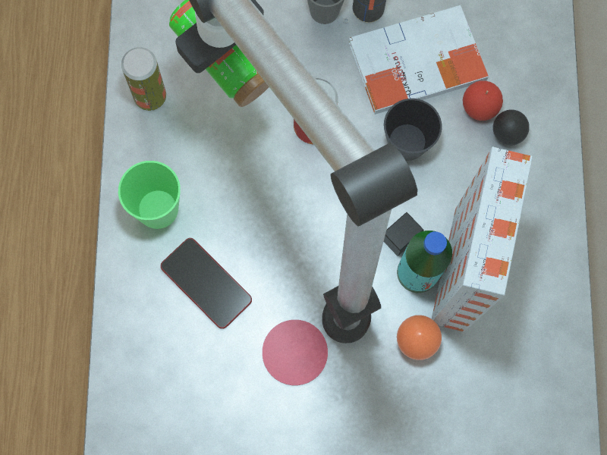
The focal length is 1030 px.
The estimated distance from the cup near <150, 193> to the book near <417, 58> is 0.48 m.
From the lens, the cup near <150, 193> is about 1.61 m away.
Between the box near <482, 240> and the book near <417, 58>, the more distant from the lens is the book.
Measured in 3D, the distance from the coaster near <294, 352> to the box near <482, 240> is 0.39 m.
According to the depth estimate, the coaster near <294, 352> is 1.55 m from the camera.
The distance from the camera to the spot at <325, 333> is 1.56 m.
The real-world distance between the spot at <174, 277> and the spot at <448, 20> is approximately 0.61 m.
